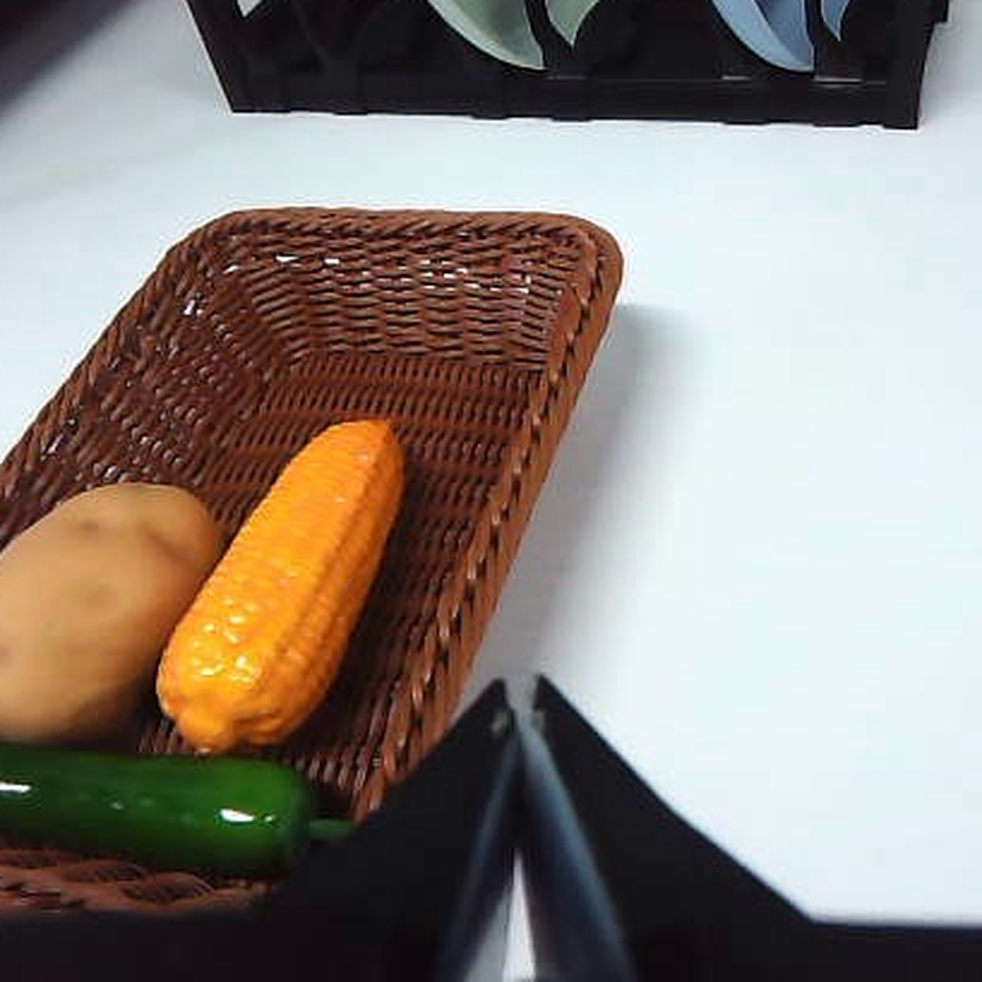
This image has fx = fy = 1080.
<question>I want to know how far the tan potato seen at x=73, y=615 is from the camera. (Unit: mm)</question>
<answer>It's about 324 mm away.</answer>
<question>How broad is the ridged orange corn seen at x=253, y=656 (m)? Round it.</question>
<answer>Maybe 0.04 m.</answer>
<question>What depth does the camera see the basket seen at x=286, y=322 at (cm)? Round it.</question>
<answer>47 cm or so.</answer>
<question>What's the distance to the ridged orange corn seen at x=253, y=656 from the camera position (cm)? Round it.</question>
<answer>Its depth is about 31 cm.</answer>
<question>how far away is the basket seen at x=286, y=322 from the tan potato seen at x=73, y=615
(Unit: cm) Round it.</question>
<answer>Around 19 cm, point to point.</answer>
